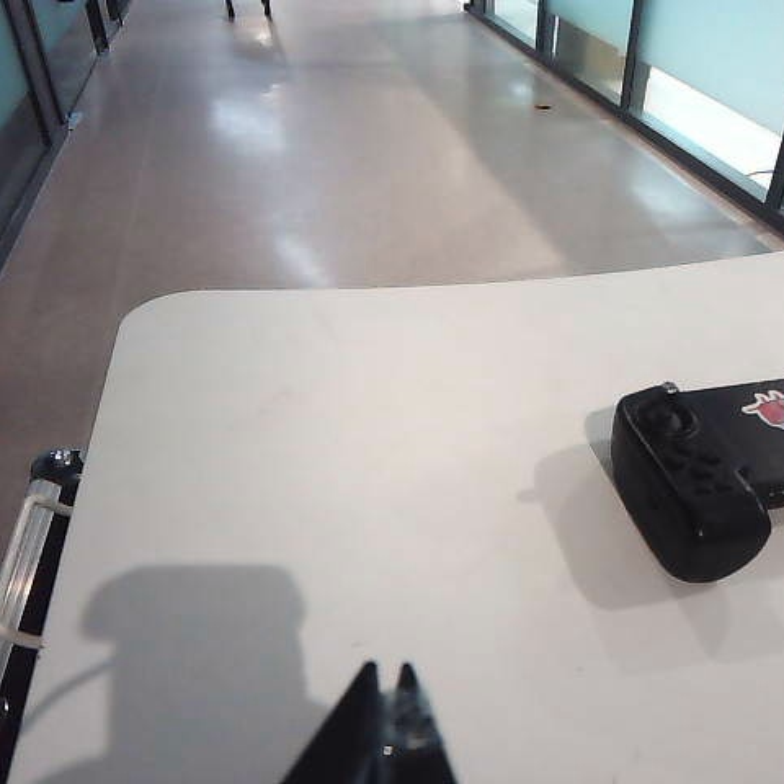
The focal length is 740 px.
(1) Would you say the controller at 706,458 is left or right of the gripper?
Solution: Right.
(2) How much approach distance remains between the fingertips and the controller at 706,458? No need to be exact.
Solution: 0.23 m.
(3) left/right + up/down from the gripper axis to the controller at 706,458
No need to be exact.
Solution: Right: 0.13 m and down: 0.12 m.
